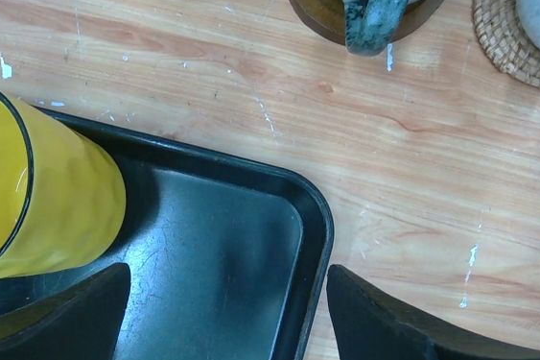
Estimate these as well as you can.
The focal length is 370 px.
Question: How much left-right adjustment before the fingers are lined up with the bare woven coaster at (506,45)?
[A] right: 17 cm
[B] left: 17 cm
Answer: [A]

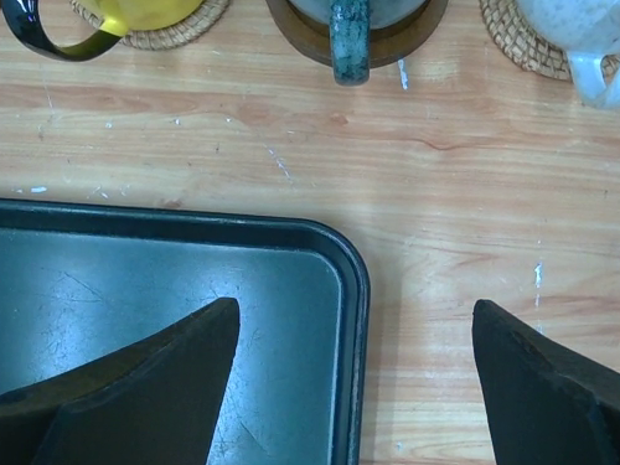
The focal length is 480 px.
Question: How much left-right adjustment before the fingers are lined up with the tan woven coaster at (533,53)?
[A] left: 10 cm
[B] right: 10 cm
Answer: [B]

